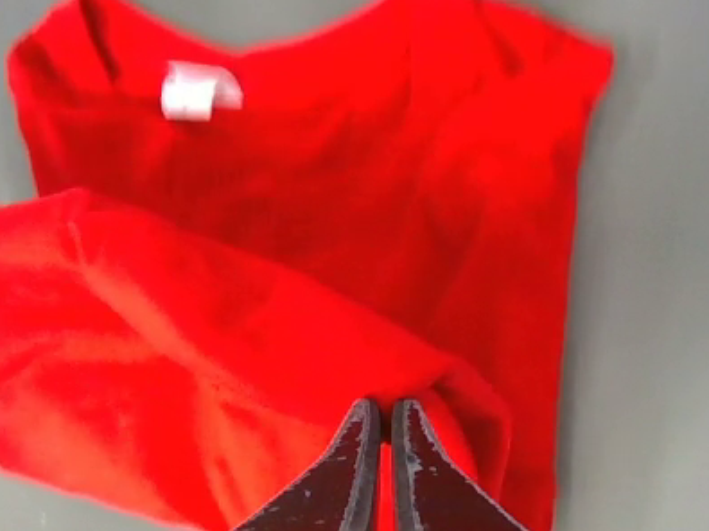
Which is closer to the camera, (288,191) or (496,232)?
(496,232)

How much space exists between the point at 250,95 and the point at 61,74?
0.323ft

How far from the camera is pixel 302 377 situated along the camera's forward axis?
15.6 centimetres

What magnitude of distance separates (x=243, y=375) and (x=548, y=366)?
0.14 m

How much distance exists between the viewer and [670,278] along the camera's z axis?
0.792 feet

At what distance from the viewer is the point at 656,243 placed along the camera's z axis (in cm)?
24.2

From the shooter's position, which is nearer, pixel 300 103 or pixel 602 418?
pixel 602 418

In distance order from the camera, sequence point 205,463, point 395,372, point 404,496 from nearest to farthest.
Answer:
1. point 404,496
2. point 395,372
3. point 205,463

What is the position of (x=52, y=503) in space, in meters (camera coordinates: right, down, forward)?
(-0.164, 0.130, 0.385)

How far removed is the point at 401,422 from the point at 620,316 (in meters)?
0.15

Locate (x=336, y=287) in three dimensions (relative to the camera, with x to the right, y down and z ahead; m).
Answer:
(-0.007, 0.009, 0.285)

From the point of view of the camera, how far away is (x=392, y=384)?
0.15m

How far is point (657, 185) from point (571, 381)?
7.8cm

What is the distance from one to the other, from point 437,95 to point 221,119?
0.10 metres

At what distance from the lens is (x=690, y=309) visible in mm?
240

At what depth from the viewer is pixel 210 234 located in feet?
1.02

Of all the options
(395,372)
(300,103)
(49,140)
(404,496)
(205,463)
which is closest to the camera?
(404,496)

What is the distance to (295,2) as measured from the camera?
0.960 feet

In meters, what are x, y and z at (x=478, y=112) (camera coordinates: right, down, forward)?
(0.045, -0.055, 0.257)

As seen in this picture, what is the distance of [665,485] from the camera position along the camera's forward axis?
24.8 cm

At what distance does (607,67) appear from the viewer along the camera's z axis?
242 mm

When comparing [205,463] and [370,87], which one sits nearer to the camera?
[205,463]

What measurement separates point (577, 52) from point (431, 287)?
9.9cm
